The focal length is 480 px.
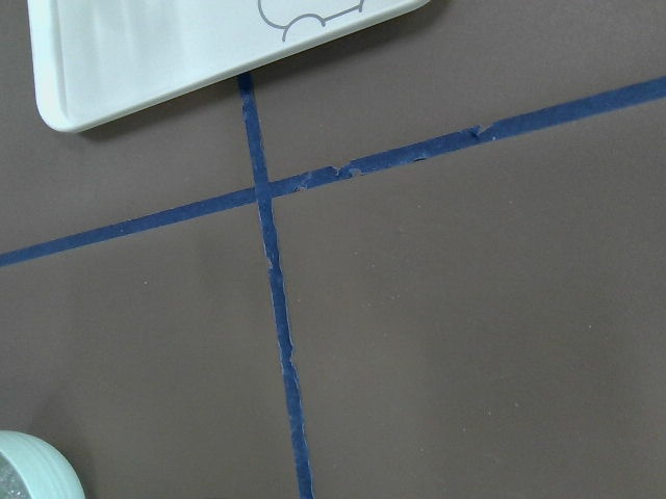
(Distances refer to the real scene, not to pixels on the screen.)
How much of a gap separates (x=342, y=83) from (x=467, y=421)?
7.93 inches

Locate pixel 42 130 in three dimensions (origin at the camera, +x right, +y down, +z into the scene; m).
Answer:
(-0.227, -0.092, 0.373)

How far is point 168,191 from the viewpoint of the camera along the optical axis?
327mm

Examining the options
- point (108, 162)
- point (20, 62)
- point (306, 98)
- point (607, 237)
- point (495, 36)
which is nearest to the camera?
point (607, 237)

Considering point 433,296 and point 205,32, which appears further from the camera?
point 205,32

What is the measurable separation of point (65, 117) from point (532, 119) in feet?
1.05

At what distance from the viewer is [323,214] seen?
285 mm

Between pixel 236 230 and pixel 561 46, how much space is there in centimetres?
20.9

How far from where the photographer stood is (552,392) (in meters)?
0.24

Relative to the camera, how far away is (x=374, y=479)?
0.27 metres

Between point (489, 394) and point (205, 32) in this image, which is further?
point (205, 32)

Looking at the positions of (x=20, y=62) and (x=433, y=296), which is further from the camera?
(x=20, y=62)

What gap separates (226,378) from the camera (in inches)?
11.99

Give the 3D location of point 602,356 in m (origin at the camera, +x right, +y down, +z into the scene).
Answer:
(0.128, 0.052, 0.231)

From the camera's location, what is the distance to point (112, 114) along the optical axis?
33.1cm

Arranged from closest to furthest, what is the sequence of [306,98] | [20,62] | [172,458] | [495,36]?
[495,36], [306,98], [172,458], [20,62]

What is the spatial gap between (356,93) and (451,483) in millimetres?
222

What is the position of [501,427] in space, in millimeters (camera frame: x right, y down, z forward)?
(85, 92, 245)

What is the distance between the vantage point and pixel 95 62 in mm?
352

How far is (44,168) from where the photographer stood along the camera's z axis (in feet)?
1.22

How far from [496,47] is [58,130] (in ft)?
0.99

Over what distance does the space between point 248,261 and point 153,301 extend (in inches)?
3.11

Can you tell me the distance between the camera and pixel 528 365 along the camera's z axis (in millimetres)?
242
